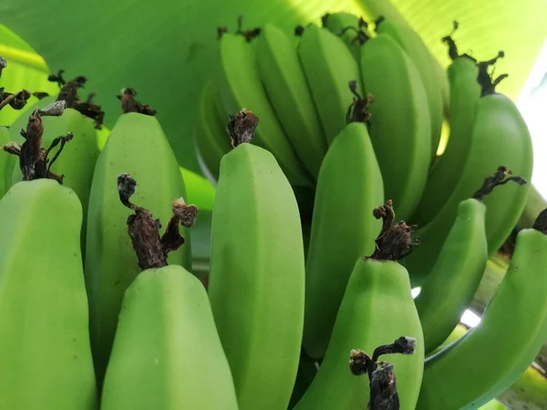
For a two-finger grasp, how wide is the green banana seen at (112, 217) (centimeters)?
Answer: approx. 3.9 cm
Please estimate the real-world length of the dried flower remnant seen at (151, 227), taking its longest visible dimension. Use centimeters.
Answer: approx. 3.5 cm
How far away does the dried flower remnant seen at (151, 227) sit from the point where this was shot (centimeters)?
Answer: approx. 29.7 cm
how far apart the green banana seen at (112, 217) and the dried flower remnant seen at (151, 227)
Use centimeters.
Answer: approx. 3.6 cm
What's the z-distance of the green banana seen at (112, 217) from the camera (centimeters)?
Answer: approx. 32.7 cm
